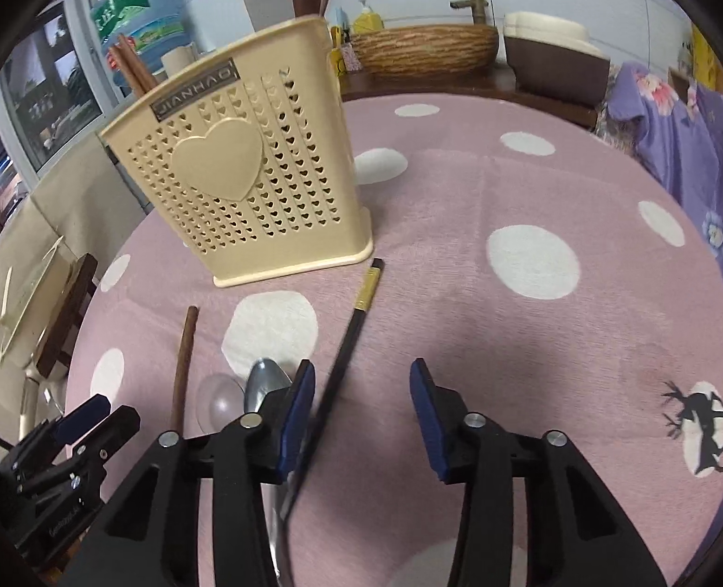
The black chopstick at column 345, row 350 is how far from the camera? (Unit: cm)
15.4 cm
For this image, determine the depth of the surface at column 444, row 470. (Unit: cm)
6.5 cm
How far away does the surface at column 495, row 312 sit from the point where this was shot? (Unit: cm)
14.9 cm
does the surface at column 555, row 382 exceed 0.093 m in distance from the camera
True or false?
true
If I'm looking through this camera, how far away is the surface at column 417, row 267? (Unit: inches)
7.1 in
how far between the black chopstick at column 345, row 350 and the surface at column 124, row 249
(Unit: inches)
16.3 in
